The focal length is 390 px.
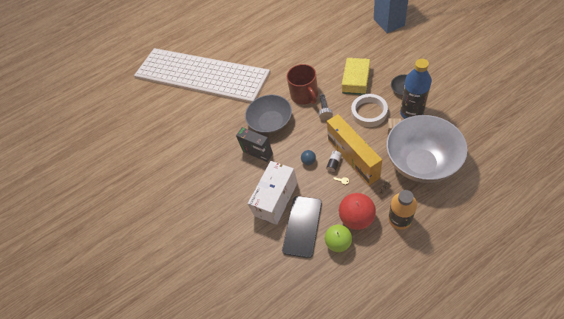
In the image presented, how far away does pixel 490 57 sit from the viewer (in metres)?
1.106

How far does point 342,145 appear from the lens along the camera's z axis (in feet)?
3.153

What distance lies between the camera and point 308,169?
1003 mm

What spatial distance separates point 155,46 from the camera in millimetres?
1359

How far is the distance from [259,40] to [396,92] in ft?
1.632

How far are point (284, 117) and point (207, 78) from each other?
0.982ft

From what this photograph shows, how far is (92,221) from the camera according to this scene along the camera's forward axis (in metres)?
1.022

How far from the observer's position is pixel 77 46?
1.424 m

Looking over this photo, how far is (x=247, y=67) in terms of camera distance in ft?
3.972

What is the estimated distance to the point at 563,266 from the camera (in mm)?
784

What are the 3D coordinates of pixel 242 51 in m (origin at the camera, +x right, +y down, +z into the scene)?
(-0.130, -0.355, 1.278)

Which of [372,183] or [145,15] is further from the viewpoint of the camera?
[145,15]

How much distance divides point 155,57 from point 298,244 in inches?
31.95

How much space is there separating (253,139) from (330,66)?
1.243ft

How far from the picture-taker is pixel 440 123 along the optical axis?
0.942 metres

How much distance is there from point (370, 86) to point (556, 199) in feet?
1.773

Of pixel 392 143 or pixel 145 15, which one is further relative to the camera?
pixel 145 15

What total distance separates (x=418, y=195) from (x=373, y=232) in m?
0.145

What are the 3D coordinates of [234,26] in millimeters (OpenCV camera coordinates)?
(-163, -458, 1349)

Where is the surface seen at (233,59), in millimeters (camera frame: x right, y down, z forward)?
(-157, -325, 1265)
